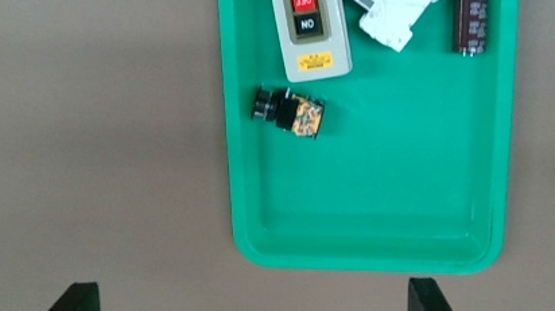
<question>Please estimate how far the green tray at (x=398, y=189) lies ahead of the gripper tips along its pointing axis. Tell me briefly.</question>
<answer>The green tray: 35.5 centimeters.</answer>
<question>Would you need to slide right to line up with the green tray?</question>
<answer>Yes</answer>
